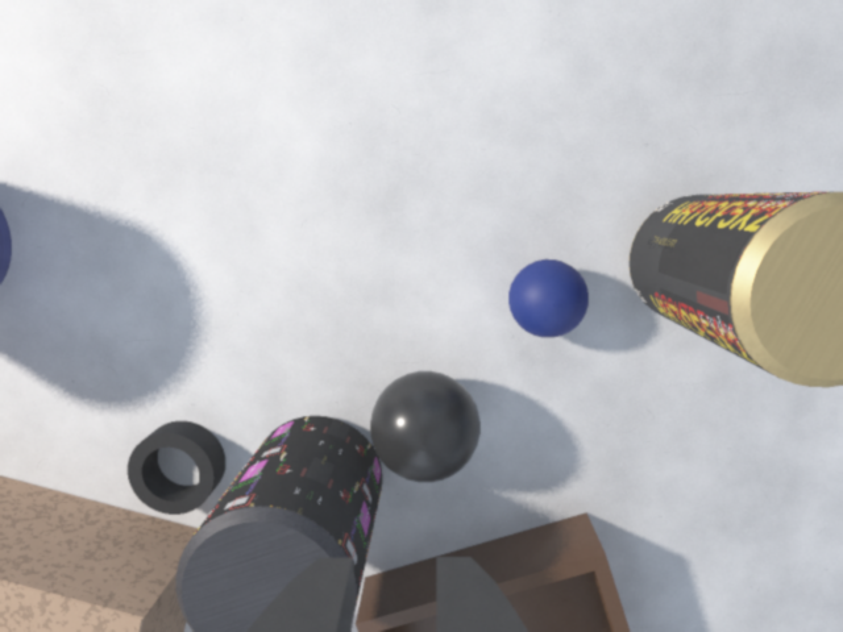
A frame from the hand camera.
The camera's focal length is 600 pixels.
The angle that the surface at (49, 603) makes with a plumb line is 90 degrees.
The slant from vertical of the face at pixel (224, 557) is 90 degrees.
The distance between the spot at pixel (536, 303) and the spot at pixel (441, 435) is 3 inches.
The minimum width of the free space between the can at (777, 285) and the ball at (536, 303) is 1 inch.
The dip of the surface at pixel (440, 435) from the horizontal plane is 21 degrees.
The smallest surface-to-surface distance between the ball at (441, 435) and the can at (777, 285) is 4 inches.
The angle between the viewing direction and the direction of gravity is 11 degrees.
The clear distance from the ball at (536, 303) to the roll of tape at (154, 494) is 7 inches.
